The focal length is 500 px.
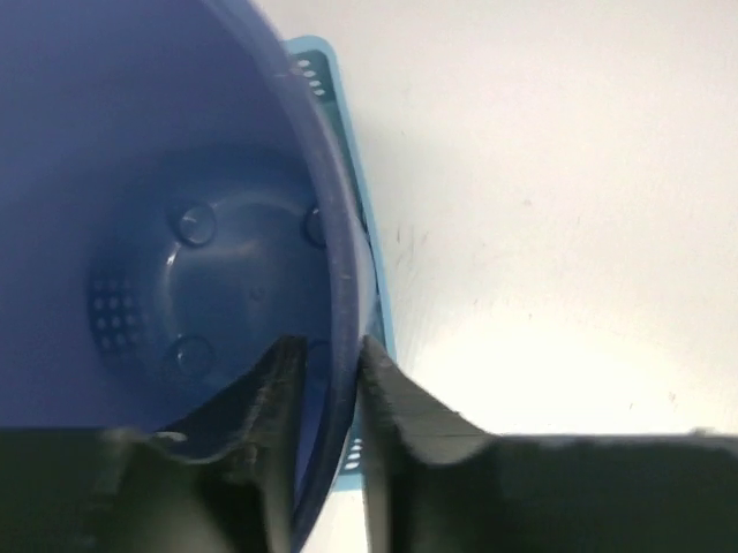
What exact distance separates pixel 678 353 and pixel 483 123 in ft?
0.718

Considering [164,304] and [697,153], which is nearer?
[164,304]

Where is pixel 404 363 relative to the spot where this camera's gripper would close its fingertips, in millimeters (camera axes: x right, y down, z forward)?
(39, 48, 245)

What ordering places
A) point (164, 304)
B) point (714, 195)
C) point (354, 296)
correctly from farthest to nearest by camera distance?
point (714, 195)
point (164, 304)
point (354, 296)

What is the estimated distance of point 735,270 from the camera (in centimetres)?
36.8

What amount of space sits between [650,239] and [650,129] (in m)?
0.080

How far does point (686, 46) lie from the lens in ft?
1.234

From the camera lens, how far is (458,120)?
0.392m

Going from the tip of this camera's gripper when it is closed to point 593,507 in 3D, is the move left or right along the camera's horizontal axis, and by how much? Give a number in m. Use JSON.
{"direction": "right", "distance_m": 0.026}

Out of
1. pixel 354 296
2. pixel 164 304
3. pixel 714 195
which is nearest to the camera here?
pixel 354 296

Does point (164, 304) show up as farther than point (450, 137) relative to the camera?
No

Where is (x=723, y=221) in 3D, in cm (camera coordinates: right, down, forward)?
(25.1, -3.9, 37.0)

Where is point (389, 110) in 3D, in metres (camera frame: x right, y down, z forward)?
(0.015, -0.132, 0.399)

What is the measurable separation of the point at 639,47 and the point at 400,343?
0.922ft

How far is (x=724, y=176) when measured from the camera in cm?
37.1

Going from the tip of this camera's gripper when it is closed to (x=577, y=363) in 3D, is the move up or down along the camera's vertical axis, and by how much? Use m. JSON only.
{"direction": "down", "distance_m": 0.044}

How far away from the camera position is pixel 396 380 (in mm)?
104

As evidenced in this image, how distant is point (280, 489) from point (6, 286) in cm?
19.0

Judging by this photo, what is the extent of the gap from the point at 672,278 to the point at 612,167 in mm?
91

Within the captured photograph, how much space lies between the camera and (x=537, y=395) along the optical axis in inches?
15.02

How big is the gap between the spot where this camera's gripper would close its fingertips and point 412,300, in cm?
24.9

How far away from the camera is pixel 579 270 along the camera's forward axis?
0.380 meters

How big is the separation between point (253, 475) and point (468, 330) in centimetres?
34.2

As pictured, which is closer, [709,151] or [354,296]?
[354,296]

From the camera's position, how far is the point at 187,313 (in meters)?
0.248

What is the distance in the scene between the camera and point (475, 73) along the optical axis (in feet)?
1.288

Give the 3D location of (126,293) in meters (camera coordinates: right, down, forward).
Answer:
(-0.122, 0.008, 0.242)
